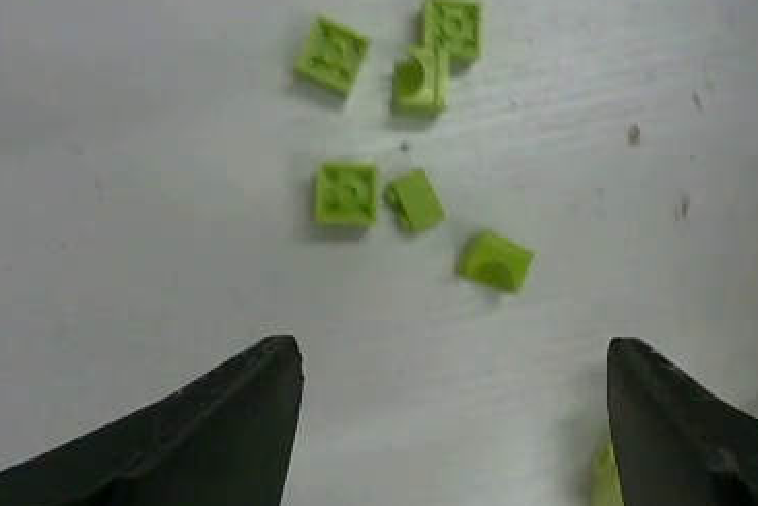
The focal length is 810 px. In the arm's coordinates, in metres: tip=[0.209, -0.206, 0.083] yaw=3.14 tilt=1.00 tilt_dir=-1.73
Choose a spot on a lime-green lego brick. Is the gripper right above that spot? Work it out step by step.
Lime-green lego brick: at (333, 52)
Spot straight below the gripper: (409, 349)
Gap right in the image ≈ -0.022 m
Gap up in the image ≈ 0.079 m
Image right, in the arm's axes = (cos(yaw), sin(yaw)) = (cos(3.14), sin(3.14)) = (-1.000, 0.002)
Image up, in the arm's axes = (-sin(yaw), cos(yaw)) = (-0.002, -1.000)
Move = gap right · image right + gap up · image up = -0.022 · (-1.000, 0.002) + 0.079 · (-0.002, -1.000) = (0.022, -0.079) m
Target = tip + move = (0.209, -0.206) + (0.022, -0.079) = (0.231, -0.285) m
Distance to move = √(0.022² + (-0.079)²) = 0.082 m
Lined up (within 0.02 m)? 0.082 ≥ 0.02, so no
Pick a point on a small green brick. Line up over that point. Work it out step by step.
Small green brick: at (348, 186)
Spot straight below the gripper: (409, 349)
Gap right in the image ≈ -0.018 m
Gap up in the image ≈ 0.042 m
Image right, in the arm's axes = (cos(yaw), sin(yaw)) = (cos(3.14), sin(3.14)) = (-1.000, 0.002)
Image up, in the arm's axes = (-sin(yaw), cos(yaw)) = (-0.002, -1.000)
Move = gap right · image right + gap up · image up = -0.018 · (-1.000, 0.002) + 0.042 · (-0.002, -1.000) = (0.018, -0.042) m
Target = tip + move = (0.209, -0.206) + (0.018, -0.042) = (0.227, -0.248) m
Distance to move = √(0.018² + (-0.042)²) = 0.046 m
Lined up to begin with (within 0.02 m)? 0.046 ≥ 0.02, so no
